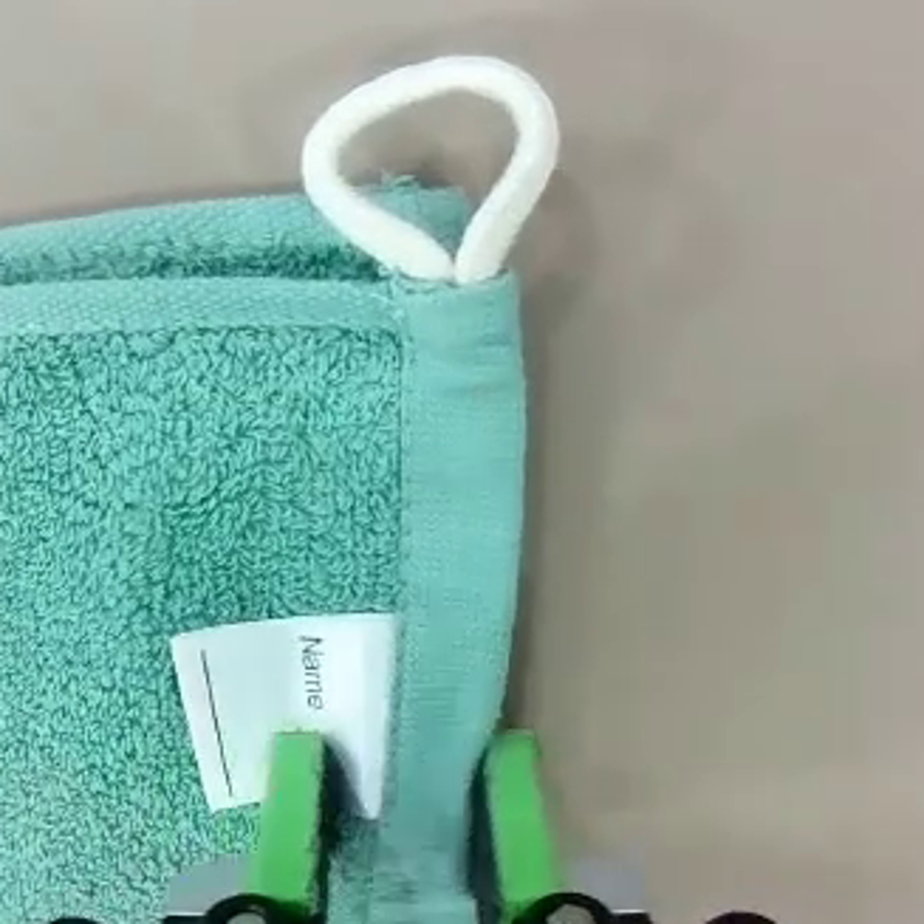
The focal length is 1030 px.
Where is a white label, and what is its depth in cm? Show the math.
Pixel: (255, 682)
Edges: (187, 714), (388, 714)
Span in pixels = 388 - 187 = 201 px
Actual span ≈ 2.9 cm
Distance from the camera = focal length × actual span / span in pixels = 1030 × 2.9 / 201 = 14.9 cm
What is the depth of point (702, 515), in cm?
14.0
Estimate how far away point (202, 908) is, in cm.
10.5
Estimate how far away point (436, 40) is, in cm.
12.8
